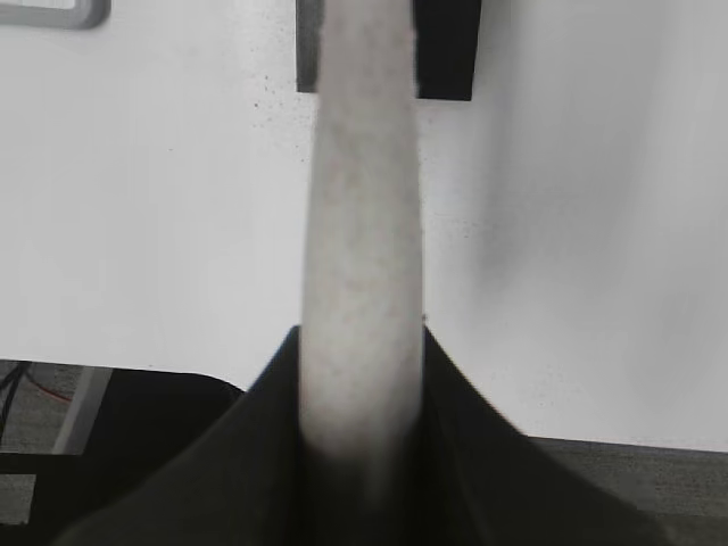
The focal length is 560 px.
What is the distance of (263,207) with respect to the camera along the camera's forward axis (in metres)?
0.280

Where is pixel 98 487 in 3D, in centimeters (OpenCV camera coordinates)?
(-24.8, 21.8, 52.2)

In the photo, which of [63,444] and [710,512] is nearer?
[63,444]

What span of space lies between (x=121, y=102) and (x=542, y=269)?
219 millimetres

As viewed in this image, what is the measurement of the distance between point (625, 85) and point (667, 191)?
0.181ft

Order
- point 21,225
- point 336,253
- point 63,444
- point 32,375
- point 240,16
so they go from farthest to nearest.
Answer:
point 32,375
point 63,444
point 21,225
point 240,16
point 336,253

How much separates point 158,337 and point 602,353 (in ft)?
0.795

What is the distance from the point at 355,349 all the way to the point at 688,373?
281mm

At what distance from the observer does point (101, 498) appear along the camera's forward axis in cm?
51.9

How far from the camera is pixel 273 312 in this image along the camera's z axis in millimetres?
303

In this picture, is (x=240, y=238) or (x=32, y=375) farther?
(x=32, y=375)

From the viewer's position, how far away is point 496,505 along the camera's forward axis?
61 millimetres

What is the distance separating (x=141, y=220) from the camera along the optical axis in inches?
11.29

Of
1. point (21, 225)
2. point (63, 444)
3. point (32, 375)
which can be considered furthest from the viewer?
point (32, 375)

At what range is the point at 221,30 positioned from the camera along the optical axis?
24.9 cm

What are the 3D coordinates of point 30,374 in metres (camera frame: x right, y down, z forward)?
(-0.720, 0.263, 1.206)

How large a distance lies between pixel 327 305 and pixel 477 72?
190 mm

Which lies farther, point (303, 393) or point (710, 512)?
point (710, 512)

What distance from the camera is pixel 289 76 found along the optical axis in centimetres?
25.4

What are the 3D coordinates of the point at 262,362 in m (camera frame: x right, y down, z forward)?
(-0.059, 0.062, 0.316)

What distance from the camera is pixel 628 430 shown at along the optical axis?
0.319m

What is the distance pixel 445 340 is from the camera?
30.3 cm

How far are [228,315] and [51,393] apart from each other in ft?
3.692
